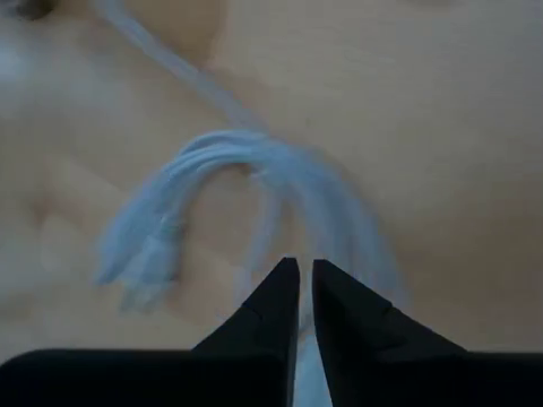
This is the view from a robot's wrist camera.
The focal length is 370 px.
### Distance of the spot at pixel (501, 122) from the lens? Round it.
roughly 12 centimetres

### Is the spot at pixel (0, 32) nearer to the point the photo was taken from than the spot at pixel (396, 121)? True or false?
false

### Out of the spot at pixel (209, 81) and the spot at pixel (493, 88), which is closer in?
the spot at pixel (493, 88)

### How far from the camera would you say the spot at pixel (399, 29) is? Round it.
roughly 14 centimetres

### Looking at this photo, what's the depth of the spot at pixel (6, 61)? Round it.
roughly 30 centimetres

### Not the pixel distance, the real one: how far is the spot at pixel (493, 88) from the spot at pixel (209, 81)? Round it.
roughly 13 centimetres

